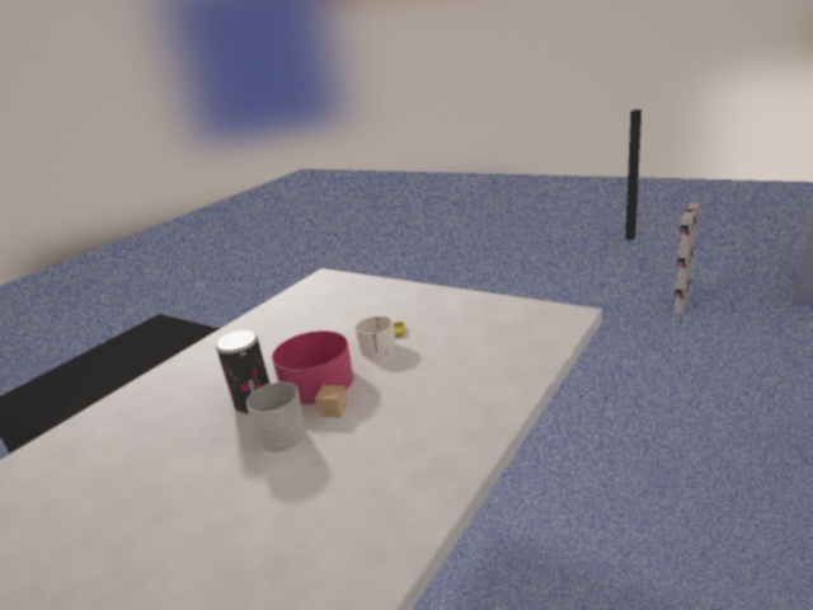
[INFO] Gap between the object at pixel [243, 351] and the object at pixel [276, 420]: 2 in
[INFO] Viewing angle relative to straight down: 64 deg
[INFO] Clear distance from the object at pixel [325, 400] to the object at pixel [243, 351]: 4 in
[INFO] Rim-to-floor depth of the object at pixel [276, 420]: 3 in
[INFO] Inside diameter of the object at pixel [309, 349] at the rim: 5 in
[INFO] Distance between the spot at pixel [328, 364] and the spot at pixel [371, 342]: 5 in
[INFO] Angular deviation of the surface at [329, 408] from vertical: 0 deg
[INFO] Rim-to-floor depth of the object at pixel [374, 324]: 2 in
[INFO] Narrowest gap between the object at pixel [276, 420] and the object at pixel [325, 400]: 1 in
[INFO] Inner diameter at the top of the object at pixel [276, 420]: 3 in
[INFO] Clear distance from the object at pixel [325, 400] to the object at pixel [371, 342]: 5 in
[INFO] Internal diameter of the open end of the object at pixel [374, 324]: 3 in
